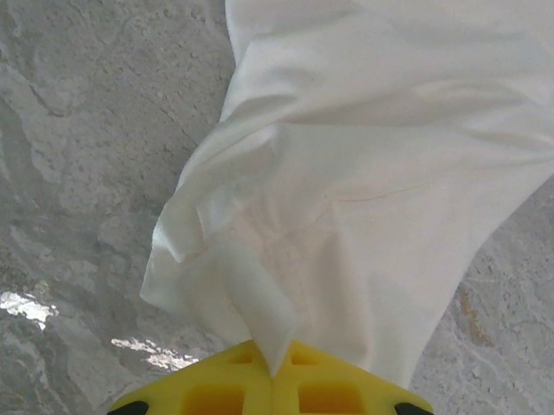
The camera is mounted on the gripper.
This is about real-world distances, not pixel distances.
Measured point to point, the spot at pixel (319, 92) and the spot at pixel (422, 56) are 0.046 m apart.
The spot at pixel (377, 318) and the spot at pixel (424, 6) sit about 0.123 m from each other.
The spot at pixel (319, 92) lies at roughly 0.143 m from the camera.
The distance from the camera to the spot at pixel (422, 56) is 0.154 m.
